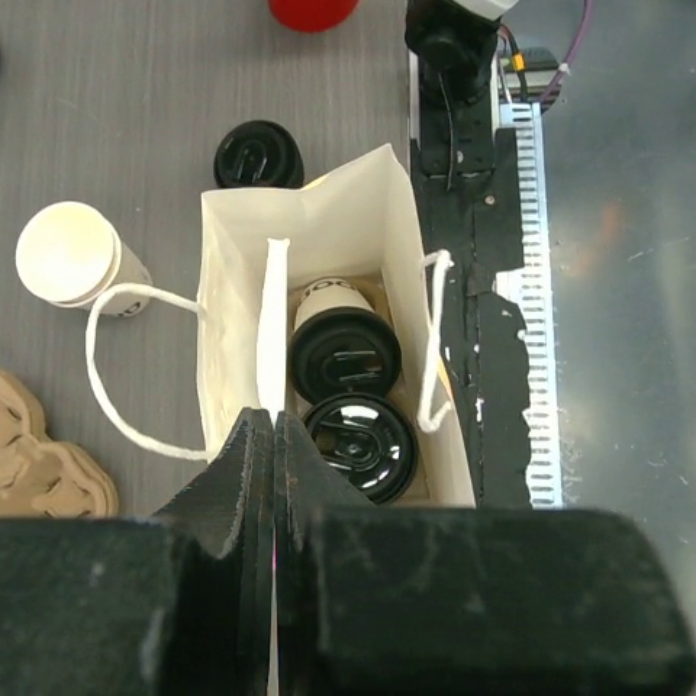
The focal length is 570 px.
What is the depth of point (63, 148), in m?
0.648
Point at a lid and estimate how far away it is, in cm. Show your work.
Pixel: (361, 434)
Endpoints: (327, 401), (410, 484)
Size in pixels = sqrt((410 - 327)^2 + (484 - 401)^2) = 117 px
Real size: about 8.0 cm
Depth = focal length * real size / size in pixels = 570 * 8.0 / 117 = 39.0 cm
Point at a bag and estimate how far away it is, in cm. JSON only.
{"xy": [371, 239], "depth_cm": 42.9}
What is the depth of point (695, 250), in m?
0.523
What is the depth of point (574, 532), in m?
0.034
